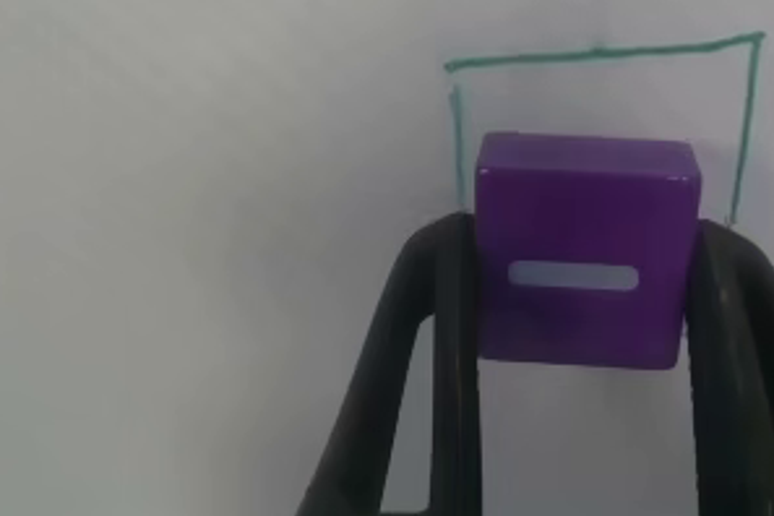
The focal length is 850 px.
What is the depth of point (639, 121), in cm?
13.0
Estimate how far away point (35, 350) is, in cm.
15.1
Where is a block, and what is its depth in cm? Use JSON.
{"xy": [585, 225], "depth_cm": 11.3}
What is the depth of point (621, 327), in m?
0.120
